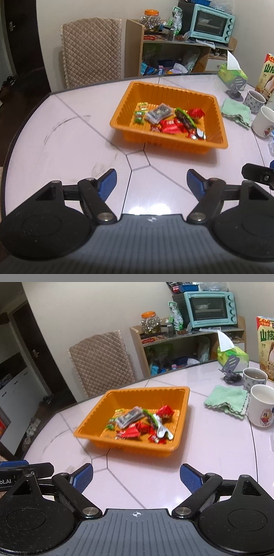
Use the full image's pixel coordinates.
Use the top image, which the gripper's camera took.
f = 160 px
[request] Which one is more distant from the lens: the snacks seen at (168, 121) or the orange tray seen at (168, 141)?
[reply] The snacks
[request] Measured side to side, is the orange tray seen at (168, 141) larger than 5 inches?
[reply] Yes
